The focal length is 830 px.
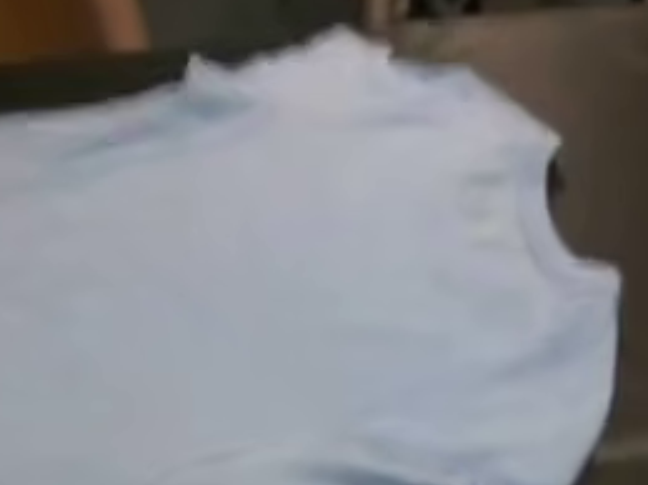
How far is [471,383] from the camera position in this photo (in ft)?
1.140

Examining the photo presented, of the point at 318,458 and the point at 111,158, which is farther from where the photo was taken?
the point at 111,158

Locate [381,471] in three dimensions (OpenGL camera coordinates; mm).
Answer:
(22, -88, -311)

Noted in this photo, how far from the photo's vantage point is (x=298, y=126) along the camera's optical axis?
0.580 metres

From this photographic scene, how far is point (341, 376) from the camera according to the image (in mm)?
366

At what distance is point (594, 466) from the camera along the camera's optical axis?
30.4 centimetres

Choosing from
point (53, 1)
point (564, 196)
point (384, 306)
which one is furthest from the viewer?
point (53, 1)

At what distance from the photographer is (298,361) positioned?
15.00 inches

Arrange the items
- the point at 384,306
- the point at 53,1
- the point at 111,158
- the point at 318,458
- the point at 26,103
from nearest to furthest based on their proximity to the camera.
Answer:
1. the point at 318,458
2. the point at 384,306
3. the point at 111,158
4. the point at 26,103
5. the point at 53,1

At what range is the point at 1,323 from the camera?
0.441 metres

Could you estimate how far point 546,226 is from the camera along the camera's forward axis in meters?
0.439

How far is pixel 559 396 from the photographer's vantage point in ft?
1.090

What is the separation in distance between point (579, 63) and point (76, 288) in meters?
0.390

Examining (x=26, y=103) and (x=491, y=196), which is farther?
(x=26, y=103)

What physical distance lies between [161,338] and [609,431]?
217 mm

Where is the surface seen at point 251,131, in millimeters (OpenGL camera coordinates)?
(-47, 74, -584)

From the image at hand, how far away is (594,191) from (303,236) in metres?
0.169

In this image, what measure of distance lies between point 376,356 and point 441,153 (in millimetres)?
188

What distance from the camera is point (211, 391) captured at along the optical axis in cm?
37.2

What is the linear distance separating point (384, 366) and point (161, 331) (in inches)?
4.61

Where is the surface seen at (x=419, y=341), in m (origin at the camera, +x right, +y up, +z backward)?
(0.045, -0.046, -0.378)

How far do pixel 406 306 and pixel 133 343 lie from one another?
13.4 cm
